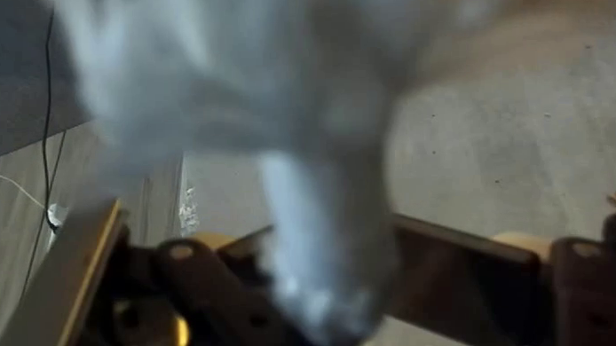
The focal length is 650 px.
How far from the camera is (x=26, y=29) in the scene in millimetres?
1746

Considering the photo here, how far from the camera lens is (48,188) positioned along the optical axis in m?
1.97

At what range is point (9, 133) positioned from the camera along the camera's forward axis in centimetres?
206.4

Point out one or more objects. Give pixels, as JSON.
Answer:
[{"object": "blurred white tuft", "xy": [290, 37]}]

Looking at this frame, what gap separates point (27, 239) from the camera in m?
1.92

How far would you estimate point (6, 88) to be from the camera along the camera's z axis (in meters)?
1.91

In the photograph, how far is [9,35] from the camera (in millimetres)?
1760

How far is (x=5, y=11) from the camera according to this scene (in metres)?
1.70

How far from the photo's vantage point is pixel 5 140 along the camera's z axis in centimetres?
209.2
